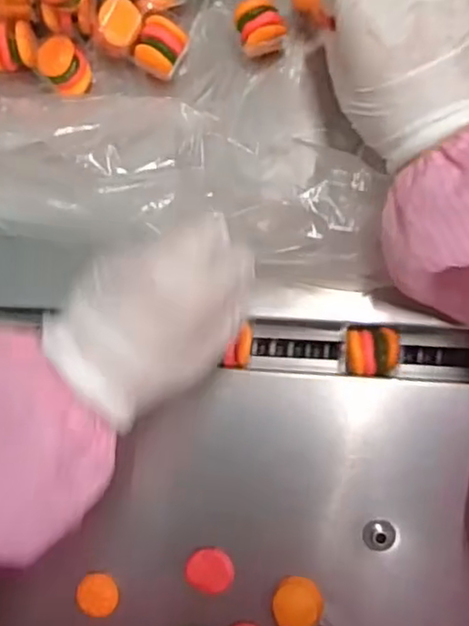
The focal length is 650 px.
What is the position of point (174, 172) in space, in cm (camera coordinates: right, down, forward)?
(-3.6, -8.2, 38.7)

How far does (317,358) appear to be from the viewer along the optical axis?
463 millimetres

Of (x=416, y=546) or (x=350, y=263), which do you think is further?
(x=416, y=546)

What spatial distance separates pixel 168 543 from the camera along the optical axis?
1.390ft

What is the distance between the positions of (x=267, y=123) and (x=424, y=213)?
15.7cm

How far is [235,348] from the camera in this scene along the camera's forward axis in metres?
0.421

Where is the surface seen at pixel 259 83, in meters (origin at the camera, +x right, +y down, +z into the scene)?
(0.017, -0.153, 0.447)

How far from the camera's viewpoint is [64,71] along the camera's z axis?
0.432 m

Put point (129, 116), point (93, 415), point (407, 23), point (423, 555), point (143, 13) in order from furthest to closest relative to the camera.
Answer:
point (423, 555) → point (143, 13) → point (129, 116) → point (407, 23) → point (93, 415)

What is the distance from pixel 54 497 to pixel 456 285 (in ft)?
0.797

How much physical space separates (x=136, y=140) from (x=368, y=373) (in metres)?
0.201

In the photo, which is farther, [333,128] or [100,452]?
[333,128]

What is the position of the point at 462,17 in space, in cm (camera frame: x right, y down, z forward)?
(12.2, -15.8, 36.4)

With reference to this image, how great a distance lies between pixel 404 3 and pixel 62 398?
0.262m

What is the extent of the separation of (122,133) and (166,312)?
140 millimetres

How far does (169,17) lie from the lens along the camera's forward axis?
1.432 feet

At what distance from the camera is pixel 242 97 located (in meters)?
0.446

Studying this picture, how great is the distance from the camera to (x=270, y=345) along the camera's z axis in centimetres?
46.6

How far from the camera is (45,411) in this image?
28.2 cm

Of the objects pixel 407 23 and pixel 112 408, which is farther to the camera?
pixel 407 23

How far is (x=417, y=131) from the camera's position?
0.345 metres

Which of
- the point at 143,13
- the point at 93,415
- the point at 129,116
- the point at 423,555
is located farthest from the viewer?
the point at 423,555

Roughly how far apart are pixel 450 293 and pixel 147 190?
0.606 ft
